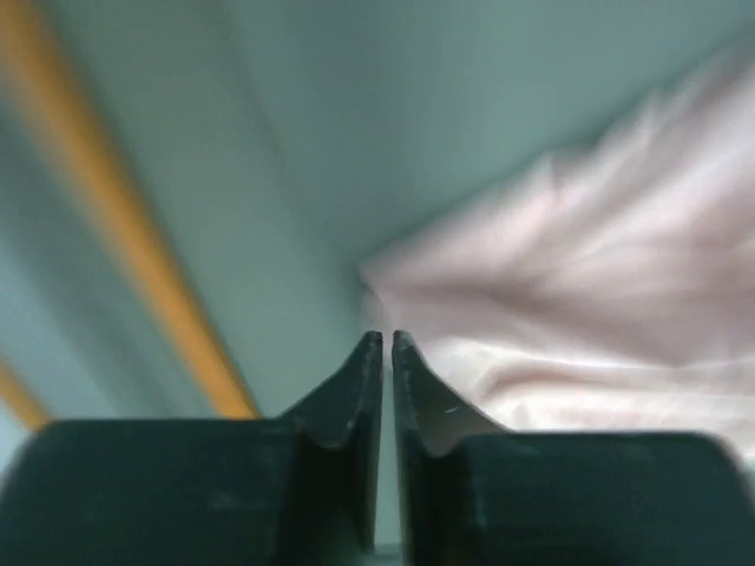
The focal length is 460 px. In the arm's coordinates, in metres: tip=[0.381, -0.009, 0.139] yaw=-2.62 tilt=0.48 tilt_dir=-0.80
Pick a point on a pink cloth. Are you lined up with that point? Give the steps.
Pink cloth: pixel (585, 300)
Going straight down, the gripper lands at: (415, 233)
Error right in the image ≈ 0.097 m
Error up in the image ≈ -0.035 m
Image right, in the arm's axes = (cos(yaw), sin(yaw)) = (cos(-2.62), sin(-2.62)) = (-0.867, -0.498)
Image up, in the arm's axes = (-sin(yaw), cos(yaw)) = (0.498, -0.867)
Move = error right · image right + error up · image up = 0.097 · (-0.867, -0.498) + (-0.035) · (0.498, -0.867) = (-0.102, -0.018) m
Target = tip + move = (0.381, -0.009) + (-0.102, -0.018) = (0.279, -0.027) m
Distance to move = √((-0.102)² + (-0.018)²) = 0.104 m
Lined up (within 0.02 m)? 0.104 ≥ 0.02, so no
